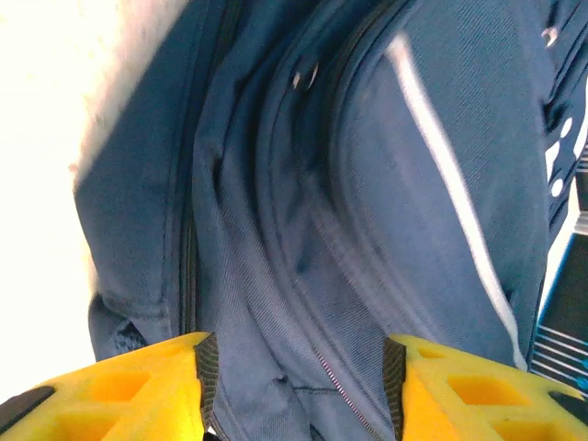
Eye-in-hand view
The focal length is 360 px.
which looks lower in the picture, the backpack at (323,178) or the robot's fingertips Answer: The robot's fingertips
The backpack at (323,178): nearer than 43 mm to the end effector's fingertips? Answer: No
